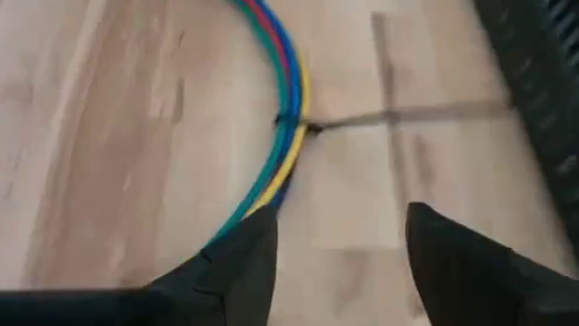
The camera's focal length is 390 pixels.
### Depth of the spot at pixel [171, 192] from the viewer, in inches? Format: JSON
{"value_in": 7}

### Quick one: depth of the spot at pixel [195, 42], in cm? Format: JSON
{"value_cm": 23}

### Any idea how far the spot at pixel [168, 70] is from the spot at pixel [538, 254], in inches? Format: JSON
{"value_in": 9}

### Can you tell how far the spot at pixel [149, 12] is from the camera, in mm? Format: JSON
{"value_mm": 236}

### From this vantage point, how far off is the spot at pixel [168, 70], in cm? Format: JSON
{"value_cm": 22}

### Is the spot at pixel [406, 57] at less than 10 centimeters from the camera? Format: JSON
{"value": false}

